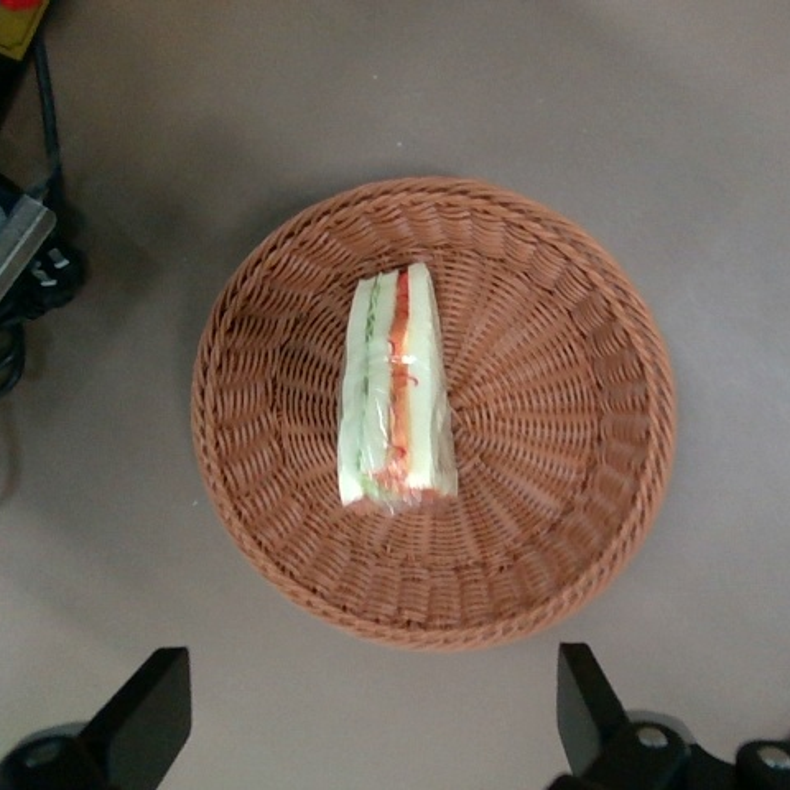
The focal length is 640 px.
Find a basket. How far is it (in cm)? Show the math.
Position in the image: (593, 377)
Edge pixels: (191, 413), (673, 413)
Apparent span = 673 − 191 = 482 px
True span ≈ 29.2 cm
Depth = focal length × true span / apparent span = 640 × 29.2 / 482 = 38.8 cm
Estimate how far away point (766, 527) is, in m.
0.43
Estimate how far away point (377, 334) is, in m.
0.36
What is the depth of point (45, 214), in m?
0.34
